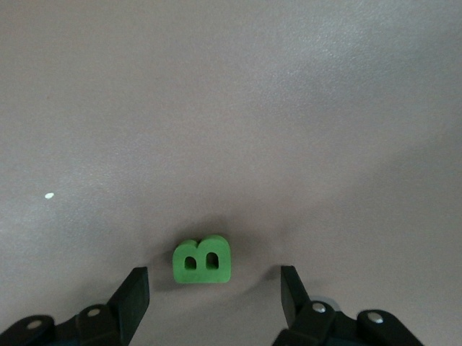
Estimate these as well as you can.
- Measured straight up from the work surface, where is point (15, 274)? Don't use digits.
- Zero millimetres
